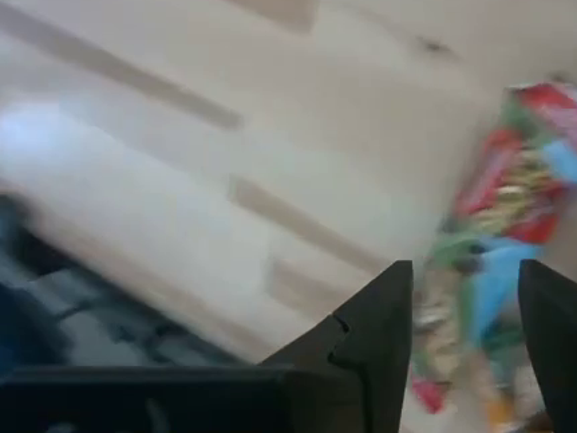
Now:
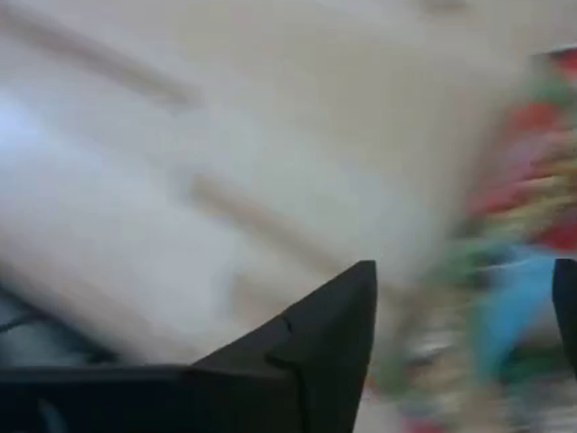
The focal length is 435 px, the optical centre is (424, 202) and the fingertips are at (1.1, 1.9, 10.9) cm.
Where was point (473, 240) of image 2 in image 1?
[459, 234]
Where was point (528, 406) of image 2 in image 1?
[505, 369]
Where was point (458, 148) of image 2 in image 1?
[447, 160]
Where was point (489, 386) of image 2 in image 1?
[475, 353]
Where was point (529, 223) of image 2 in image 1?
[501, 219]
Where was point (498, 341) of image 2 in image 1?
[481, 316]
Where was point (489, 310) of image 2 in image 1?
[473, 290]
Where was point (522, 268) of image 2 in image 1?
[498, 257]
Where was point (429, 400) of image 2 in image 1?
[429, 362]
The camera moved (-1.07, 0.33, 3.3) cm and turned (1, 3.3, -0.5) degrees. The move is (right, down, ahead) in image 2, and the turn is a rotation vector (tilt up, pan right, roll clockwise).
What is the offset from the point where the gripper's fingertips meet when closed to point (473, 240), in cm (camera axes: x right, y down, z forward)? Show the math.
In image 1: (459, 234)
Lens distortion: small
Without the rotation = (459, 234) rotated by (-1, -3.3, 0.5) degrees = (434, 242)
Parallax in x = 434 − 473 = -39 px
Pixels from centre = 434 − 424 = 10 px
Depth = (focal length × move right − pixels from centre × move ahead) / parallax = (435 × (-1.07) − 10 × 3.3) / (-39) = (-465.45 − 33) / (-39) = -498.45 / (-39) = 12.8 cm
Right of the camera = (x − centre x) × depth / focal length = (473 − 424) × 12.8 / 435 = 1.4 cm
Down from the camera = (y − centre y) × depth / focal length = (240 − 202) × 12.8 / 435 = 1.1 cm
From the fingertips = (right, down, depth) − fingertips = (1.4, 1.1, 12.8) − (1.1, 1.9, 10.9) = (0.3, -0.8, 1.9) cm
Would closing now pinch that exact spot? no
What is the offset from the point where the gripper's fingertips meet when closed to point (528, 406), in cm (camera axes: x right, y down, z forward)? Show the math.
In image 1: (505, 369)
Lens distortion: small
Without the rotation = (505, 369) rotated by (-1, -3.3, 0.5) degrees = (478, 377)
Parallax in x = 478 − 528 = -50 px
Pixels from centre = 478 − 424 = 54 px
Depth = (focal length × move right − pixels from centre × move ahead) / parallax = (435 × (-1.07) − 54 × 3.3) / (-50) = (-465.45 − 178.2) / (-50) = -643.65 / (-50) = 12.9 cm
Right of the camera = (x − centre x) × depth / focal length = (528 − 424) × 12.9 / 435 = 3.1 cm
Down from the camera = (y − centre y) × depth / focal length = (406 − 202) × 12.9 / 435 = 6.0 cm
From the fingertips = (right, down, depth) − fingertips = (3.1, 6.0, 12.9) − (1.1, 1.9, 10.9) = (2.0, 4.1, 2.0) cm
Would closing now pinch that exact spot? no
